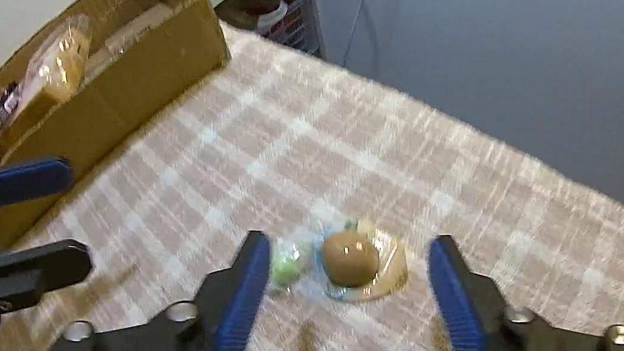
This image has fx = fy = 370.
- gripper opening for the brown egg-shaped snack at pixel (x=351, y=260): 3cm
- distance between the box at pixel (x=185, y=46) and the brown egg-shaped snack at pixel (x=351, y=260): 18cm
